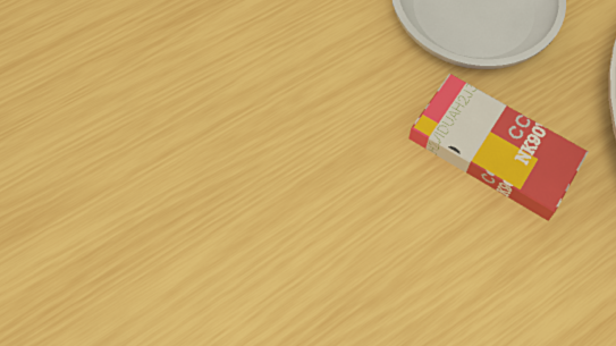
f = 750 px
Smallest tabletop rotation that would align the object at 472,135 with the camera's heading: 53°
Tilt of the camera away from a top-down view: 24°
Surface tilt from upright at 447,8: 90°
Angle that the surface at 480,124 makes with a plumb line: 90°
